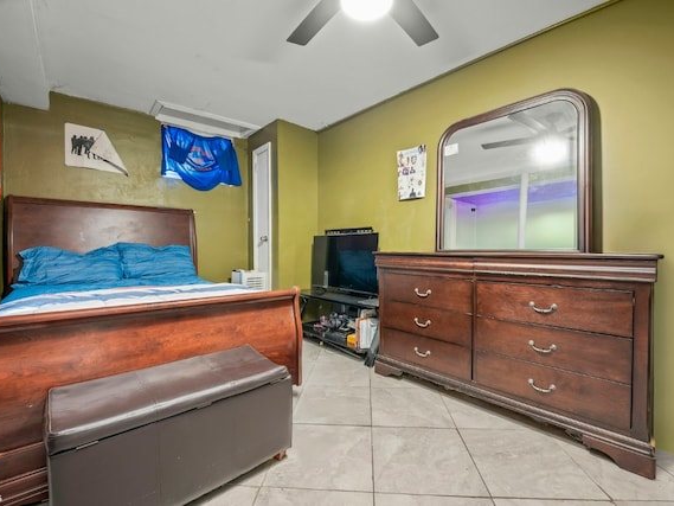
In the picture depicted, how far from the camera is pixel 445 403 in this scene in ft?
6.51

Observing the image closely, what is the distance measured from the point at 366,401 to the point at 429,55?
2.52 meters

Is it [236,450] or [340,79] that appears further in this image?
[340,79]

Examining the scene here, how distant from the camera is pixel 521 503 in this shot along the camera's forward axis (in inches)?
47.6

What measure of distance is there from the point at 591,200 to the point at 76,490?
2.63 m

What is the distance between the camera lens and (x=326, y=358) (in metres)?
2.82

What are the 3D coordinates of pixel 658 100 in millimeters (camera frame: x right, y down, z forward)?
(1696, -806, 1579)

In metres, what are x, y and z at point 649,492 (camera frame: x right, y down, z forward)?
(1.31, 1.01, 1.26)

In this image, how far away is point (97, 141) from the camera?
3129mm

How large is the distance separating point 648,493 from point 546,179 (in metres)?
1.63

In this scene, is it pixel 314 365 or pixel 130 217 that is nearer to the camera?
pixel 314 365

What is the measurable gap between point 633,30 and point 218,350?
290 cm

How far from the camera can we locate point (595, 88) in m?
1.79

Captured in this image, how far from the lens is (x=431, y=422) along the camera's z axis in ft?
5.83

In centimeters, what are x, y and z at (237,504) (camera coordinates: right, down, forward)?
(-39, 100, 123)

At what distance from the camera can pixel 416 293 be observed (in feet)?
7.19

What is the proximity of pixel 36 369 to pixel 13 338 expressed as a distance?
0.15m

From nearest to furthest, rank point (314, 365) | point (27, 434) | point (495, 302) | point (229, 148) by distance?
point (27, 434) < point (495, 302) < point (314, 365) < point (229, 148)

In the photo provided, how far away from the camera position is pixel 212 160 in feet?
12.3

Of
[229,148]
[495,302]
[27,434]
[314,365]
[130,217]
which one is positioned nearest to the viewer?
[27,434]

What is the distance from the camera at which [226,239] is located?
3929mm

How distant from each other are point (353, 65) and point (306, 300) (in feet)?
7.50

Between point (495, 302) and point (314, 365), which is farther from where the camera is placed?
point (314, 365)
